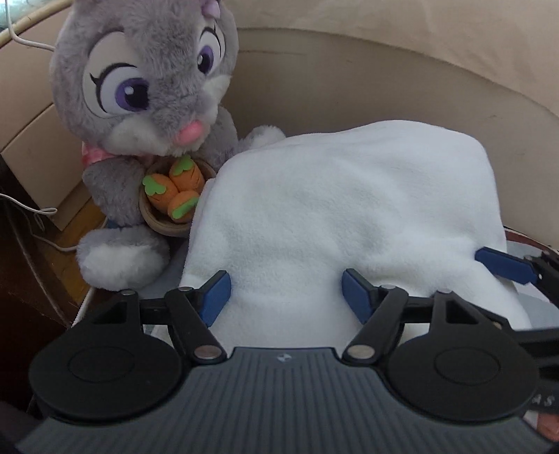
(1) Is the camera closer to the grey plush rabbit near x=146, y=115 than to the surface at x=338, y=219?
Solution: no
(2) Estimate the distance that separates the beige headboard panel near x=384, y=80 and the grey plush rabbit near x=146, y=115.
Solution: around 10.5 in
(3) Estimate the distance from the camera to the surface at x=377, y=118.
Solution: around 12.0 in
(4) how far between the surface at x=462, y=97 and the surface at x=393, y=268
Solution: around 9.7 in
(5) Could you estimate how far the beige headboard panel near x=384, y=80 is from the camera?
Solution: around 10.4 in
